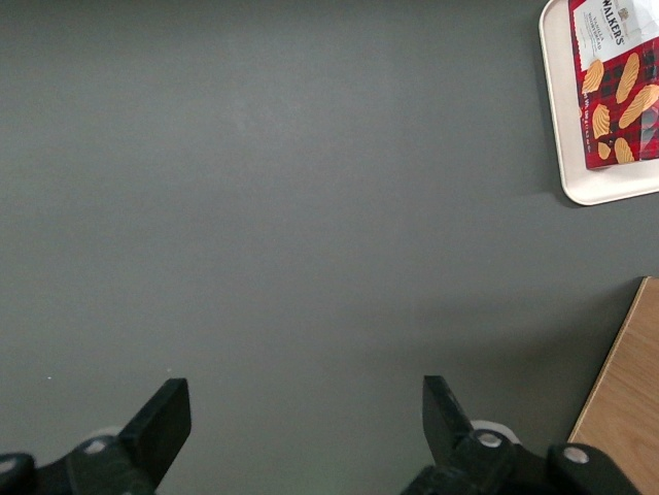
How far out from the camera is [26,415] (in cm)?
65.3

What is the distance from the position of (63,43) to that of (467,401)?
0.77 m

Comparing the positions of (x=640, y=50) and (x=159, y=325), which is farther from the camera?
(x=159, y=325)

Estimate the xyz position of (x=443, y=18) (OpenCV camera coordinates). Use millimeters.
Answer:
(144, -304, 514)

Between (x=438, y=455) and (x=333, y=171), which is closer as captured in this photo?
(x=438, y=455)

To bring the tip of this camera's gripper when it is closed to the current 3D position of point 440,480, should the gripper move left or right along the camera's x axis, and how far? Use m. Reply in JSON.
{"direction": "right", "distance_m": 0.035}

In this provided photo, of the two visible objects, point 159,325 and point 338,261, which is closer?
point 338,261

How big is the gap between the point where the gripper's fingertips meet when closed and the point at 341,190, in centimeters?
41.6

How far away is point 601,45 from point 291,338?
21.27 inches

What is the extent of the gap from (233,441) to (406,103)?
0.56 m

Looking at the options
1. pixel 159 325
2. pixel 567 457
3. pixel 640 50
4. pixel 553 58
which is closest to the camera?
pixel 567 457

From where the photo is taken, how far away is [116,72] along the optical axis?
1.840 feet

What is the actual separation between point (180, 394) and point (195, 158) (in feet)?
1.60

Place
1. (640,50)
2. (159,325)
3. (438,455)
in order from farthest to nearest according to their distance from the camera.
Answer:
1. (159,325)
2. (640,50)
3. (438,455)

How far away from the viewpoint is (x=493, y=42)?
1.681 ft

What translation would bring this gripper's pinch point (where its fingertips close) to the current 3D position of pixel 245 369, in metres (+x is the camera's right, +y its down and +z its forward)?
(-0.120, 0.125, 0.442)

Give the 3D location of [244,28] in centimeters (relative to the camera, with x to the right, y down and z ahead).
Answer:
(-11.9, -30.3, 53.7)

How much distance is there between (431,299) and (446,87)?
0.940 feet

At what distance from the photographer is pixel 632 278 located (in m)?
0.53

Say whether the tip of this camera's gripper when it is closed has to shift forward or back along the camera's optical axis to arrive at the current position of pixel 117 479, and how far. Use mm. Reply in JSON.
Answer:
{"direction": "back", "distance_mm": 78}

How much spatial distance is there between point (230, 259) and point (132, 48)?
323 mm

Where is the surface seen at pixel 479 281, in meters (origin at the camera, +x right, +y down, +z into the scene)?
(0.204, 0.039, 0.553)

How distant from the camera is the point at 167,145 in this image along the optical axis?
56.8 centimetres

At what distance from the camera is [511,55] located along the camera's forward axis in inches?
20.17

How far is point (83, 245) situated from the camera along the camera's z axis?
0.60m

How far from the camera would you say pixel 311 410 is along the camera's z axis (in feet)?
1.98

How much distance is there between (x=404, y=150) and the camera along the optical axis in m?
0.54
